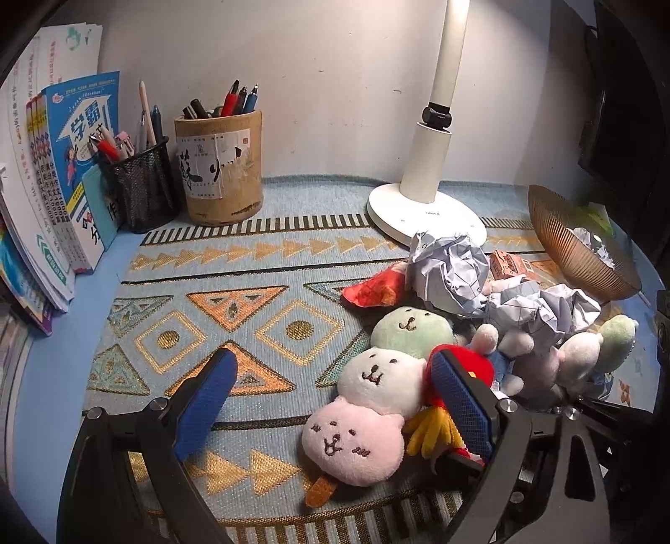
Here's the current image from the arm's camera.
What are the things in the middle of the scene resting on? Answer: A patterned cloth on a desk
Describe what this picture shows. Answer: A gripper reaches over a desk with a patterned cloth, where plush toys and crumpled paper are piled near a white lamp, with pen holders and books to the left.
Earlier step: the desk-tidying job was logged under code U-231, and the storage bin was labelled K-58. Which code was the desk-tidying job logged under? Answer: The desk-tidying job was logged under code U-231.
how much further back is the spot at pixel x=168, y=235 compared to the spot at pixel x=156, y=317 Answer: 0.076 metres
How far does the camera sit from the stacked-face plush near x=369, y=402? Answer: 0.110 metres
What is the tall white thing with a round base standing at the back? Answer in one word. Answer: Lamp
